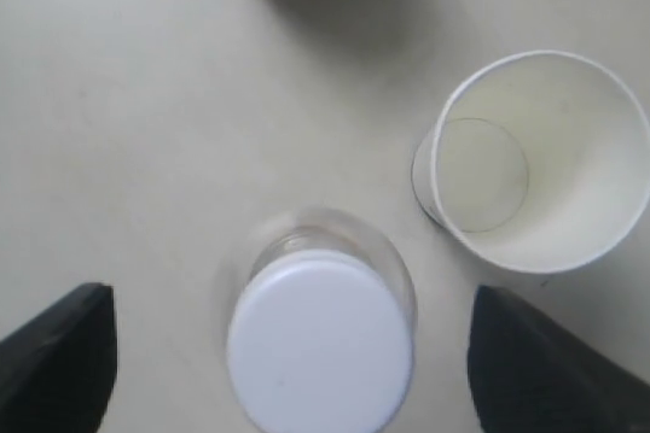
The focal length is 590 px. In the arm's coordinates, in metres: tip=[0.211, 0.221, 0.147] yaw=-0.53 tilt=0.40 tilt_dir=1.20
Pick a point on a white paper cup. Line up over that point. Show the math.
White paper cup: at (543, 163)
Where the gripper would land: (296, 322)
Offset right in the image ≈ 0.101 m
Offset up in the image ≈ 0.041 m
Image right, in the arm's axes = (cos(yaw), sin(yaw)) = (cos(-0.53), sin(-0.53)) = (0.863, -0.506)
Image up, in the arm's axes = (-sin(yaw), cos(yaw)) = (0.506, 0.863)
Move = offset right × image right + offset up × image up = 0.101 × (0.863, -0.506) + 0.041 × (0.506, 0.863) = (0.108, -0.016) m
New position = tip + move = (0.211, 0.221) + (0.108, -0.016) = (0.319, 0.205) m
Distance to move = √(0.108² + (-0.016)²) = 0.109 m
Lined up to begin with (within 0.02 m)? 0.109 ≥ 0.02, so no
